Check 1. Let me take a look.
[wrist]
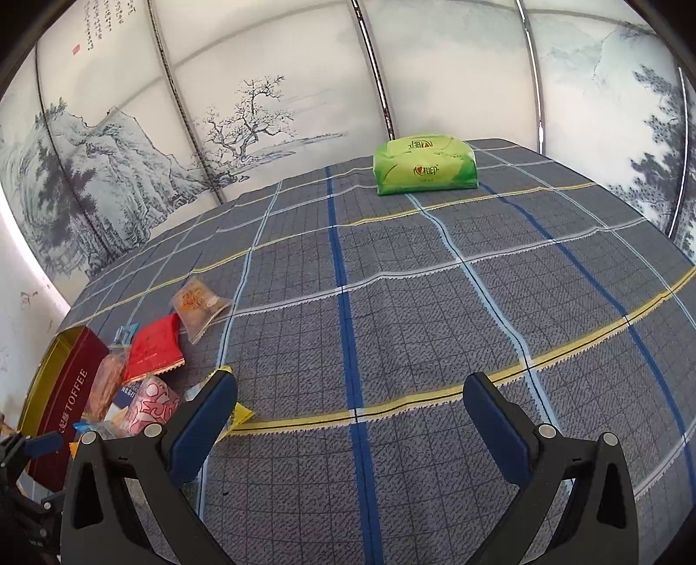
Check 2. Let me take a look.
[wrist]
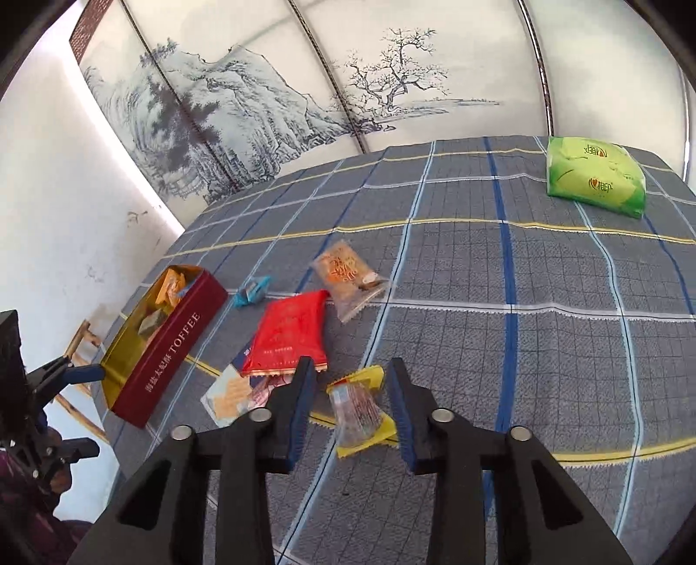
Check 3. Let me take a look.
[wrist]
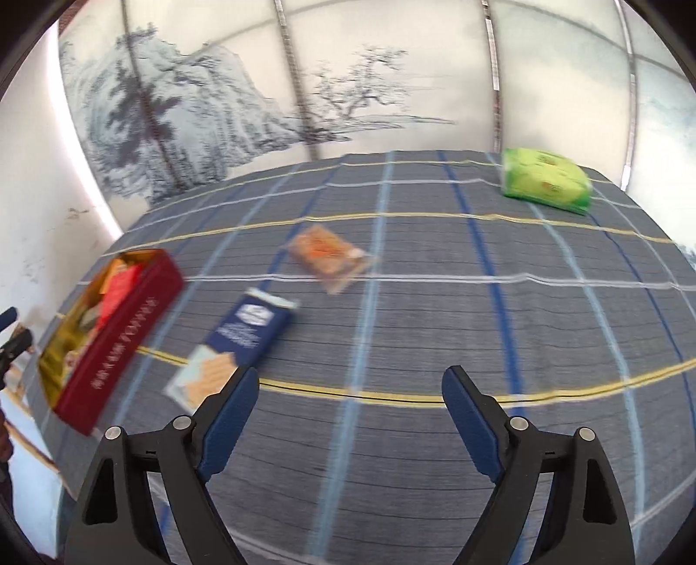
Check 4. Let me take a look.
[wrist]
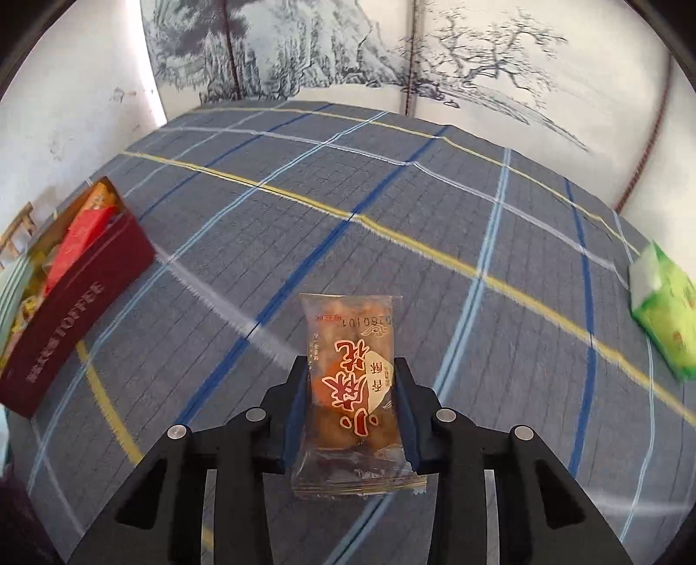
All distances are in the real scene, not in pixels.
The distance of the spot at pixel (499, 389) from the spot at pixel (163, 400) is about 19 cm.
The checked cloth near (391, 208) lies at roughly 21 cm from the camera.
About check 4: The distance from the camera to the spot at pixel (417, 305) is 15 cm.
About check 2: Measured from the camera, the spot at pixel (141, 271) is 102 cm away.
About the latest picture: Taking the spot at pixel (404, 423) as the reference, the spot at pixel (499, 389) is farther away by 4 cm.
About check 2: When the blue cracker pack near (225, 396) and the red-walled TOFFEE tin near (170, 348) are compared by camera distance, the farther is the red-walled TOFFEE tin.
